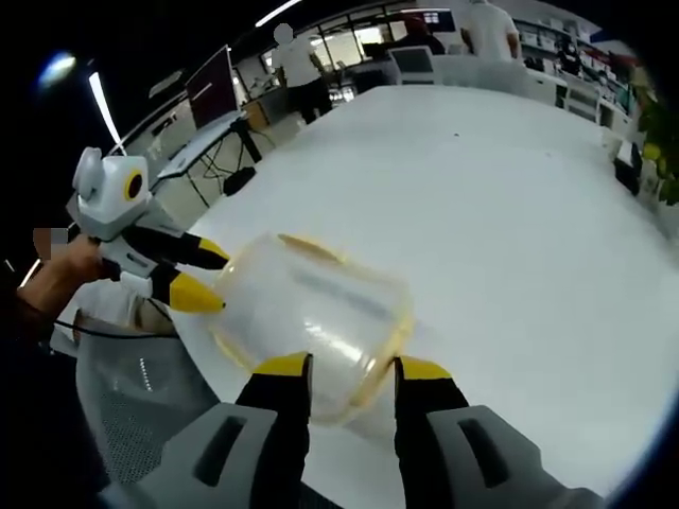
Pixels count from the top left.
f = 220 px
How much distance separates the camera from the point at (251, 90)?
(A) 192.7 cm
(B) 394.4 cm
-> B
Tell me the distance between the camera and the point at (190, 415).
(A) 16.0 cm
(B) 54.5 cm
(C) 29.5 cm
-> A
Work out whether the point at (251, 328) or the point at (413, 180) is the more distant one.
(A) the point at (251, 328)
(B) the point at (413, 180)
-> B
